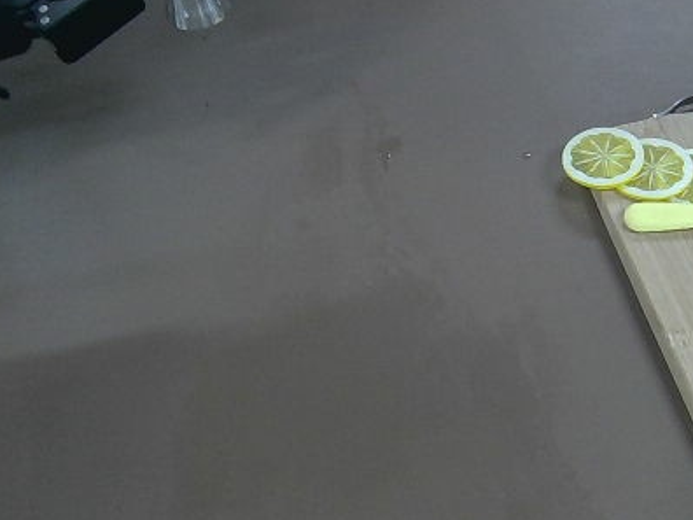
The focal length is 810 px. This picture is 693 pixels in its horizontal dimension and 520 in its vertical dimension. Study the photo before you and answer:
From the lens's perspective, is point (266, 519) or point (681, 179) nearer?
point (266, 519)

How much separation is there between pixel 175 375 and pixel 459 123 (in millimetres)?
297

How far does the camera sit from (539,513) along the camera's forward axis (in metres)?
0.469

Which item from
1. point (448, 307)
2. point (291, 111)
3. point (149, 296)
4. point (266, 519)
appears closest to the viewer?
point (266, 519)

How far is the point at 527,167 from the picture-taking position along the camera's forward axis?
0.619 metres

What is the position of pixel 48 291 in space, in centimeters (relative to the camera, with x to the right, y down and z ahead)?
(-22.0, 2.4, 61.5)

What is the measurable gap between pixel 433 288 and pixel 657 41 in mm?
307

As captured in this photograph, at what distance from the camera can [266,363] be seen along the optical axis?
55.4 centimetres

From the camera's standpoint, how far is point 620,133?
0.591 meters

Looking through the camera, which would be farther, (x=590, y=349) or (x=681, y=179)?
(x=681, y=179)

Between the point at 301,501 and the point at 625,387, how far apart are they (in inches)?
8.54

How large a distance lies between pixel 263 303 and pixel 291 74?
23.3 cm

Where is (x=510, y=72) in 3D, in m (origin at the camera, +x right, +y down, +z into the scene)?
(0.138, -0.158, 0.680)

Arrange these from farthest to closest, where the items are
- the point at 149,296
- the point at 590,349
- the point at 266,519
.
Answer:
1. the point at 149,296
2. the point at 590,349
3. the point at 266,519

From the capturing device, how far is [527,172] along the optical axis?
2.021 ft

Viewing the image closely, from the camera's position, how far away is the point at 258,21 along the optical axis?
759mm

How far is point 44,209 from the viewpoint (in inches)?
26.08

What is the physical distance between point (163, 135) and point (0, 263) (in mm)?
163

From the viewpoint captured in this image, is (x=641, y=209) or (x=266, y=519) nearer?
(x=266, y=519)

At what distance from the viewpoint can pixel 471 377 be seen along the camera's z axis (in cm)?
52.6

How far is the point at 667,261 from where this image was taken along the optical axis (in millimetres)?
534

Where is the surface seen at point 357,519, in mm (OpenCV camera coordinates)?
(7, 156, 484)

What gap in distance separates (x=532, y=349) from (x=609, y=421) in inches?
2.69
